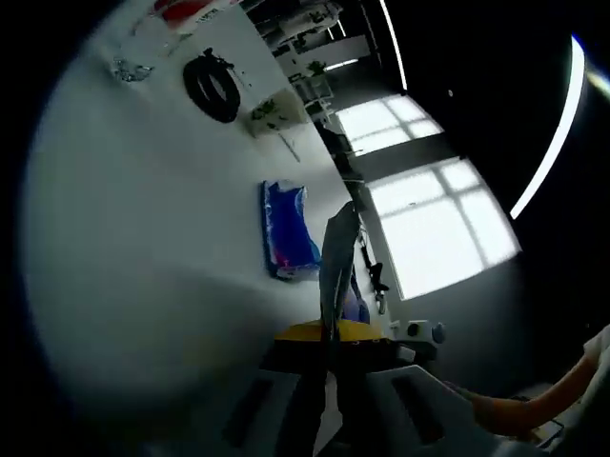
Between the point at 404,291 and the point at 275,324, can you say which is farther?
the point at 404,291

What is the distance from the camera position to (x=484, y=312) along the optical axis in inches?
65.25

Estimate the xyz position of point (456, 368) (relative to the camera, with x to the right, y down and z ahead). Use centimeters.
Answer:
(148.6, 152.7, 154.6)

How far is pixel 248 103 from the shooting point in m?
0.284

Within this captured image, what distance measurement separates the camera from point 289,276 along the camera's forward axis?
24.2 cm

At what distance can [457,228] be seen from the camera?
218.6 centimetres

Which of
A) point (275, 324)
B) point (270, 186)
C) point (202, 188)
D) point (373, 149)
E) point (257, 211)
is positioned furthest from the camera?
point (373, 149)

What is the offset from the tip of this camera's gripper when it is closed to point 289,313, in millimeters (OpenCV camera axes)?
(-41, 45, 103)

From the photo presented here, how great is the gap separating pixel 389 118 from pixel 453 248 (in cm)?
277.2

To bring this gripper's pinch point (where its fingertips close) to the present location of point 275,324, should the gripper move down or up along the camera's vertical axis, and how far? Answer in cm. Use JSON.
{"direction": "down", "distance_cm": 4.4}

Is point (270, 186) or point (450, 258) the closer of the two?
point (270, 186)

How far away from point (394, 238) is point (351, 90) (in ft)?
13.106

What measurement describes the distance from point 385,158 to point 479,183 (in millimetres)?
1540

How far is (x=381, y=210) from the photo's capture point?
2.683 m

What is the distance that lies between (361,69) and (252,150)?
618.7cm

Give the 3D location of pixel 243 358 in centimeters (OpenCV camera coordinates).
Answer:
(-6.7, 10.2, 13.3)

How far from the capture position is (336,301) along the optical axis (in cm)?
9.9

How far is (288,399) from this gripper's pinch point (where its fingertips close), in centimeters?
7.8

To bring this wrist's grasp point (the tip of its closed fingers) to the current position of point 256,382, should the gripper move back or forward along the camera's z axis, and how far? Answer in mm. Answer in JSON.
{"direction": "back", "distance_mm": 70}

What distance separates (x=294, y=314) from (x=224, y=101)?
0.282m

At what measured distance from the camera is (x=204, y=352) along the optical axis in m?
0.102

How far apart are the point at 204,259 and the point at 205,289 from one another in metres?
0.024

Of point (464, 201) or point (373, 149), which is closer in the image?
point (464, 201)

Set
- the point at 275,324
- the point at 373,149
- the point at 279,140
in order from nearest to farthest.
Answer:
the point at 275,324, the point at 279,140, the point at 373,149

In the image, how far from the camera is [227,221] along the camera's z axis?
0.177 meters

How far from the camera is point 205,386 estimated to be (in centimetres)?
8.8

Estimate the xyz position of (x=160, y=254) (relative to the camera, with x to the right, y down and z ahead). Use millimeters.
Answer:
(-107, 13, 98)
